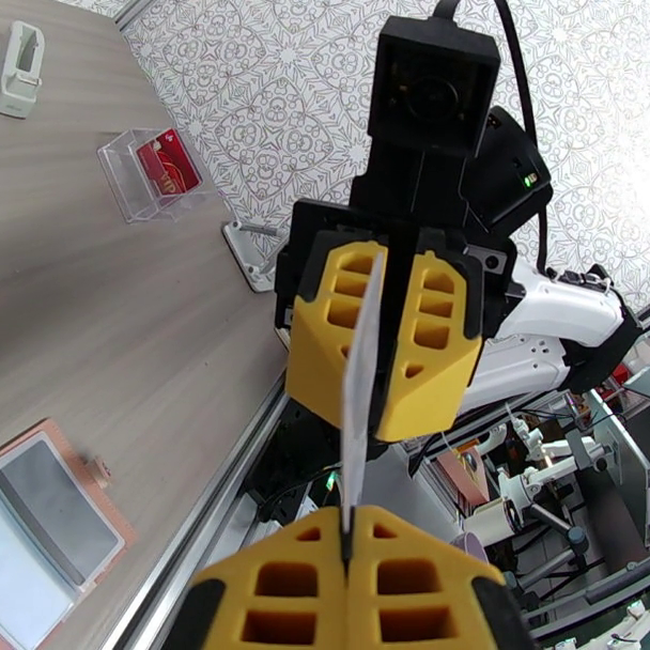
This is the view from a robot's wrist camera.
Report the distance the card holder located at column 15, row 540 lies ahead of the fingertips along the gripper's heading. (in cm)
4.6 cm

How do I reposition the tool tip sideways and up or down so it's aimed at the card holder located at column 15, row 540 in cm?
19.3 cm to the left, 12.2 cm down

